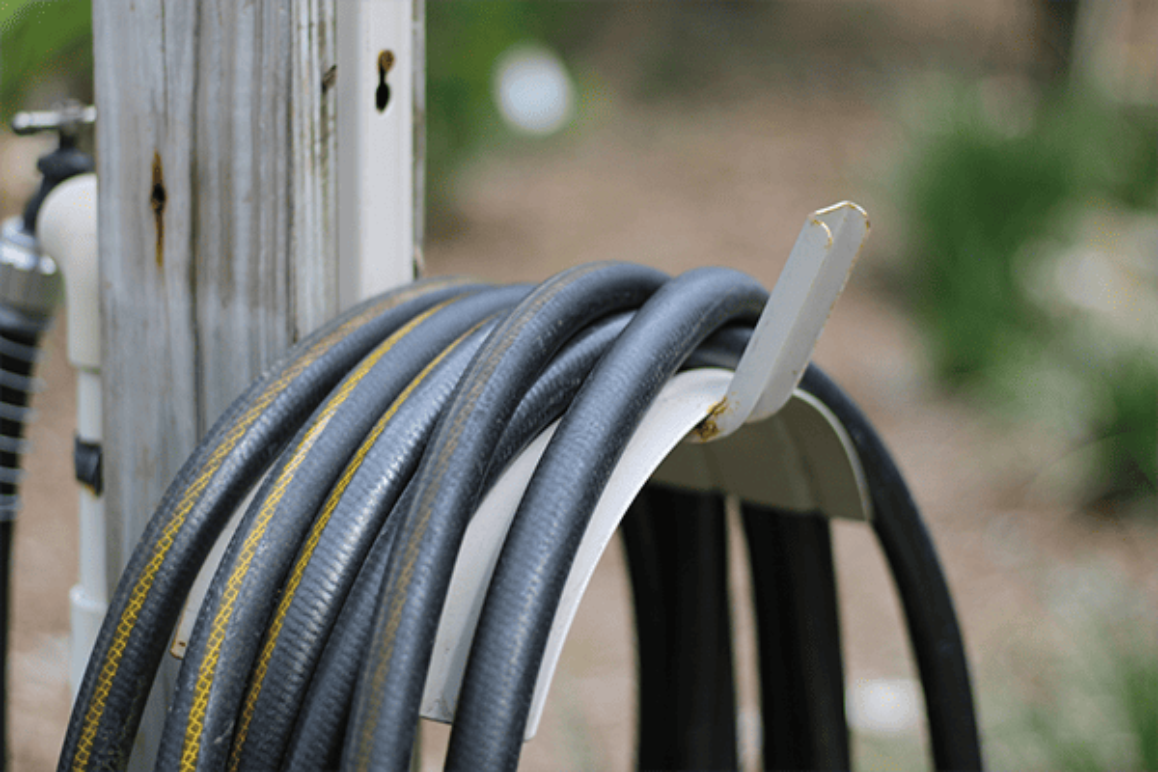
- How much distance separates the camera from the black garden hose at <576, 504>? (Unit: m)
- 0.490 m
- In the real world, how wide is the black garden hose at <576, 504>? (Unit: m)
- 0.019 m
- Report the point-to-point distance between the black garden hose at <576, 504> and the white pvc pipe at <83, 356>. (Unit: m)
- 0.242 m
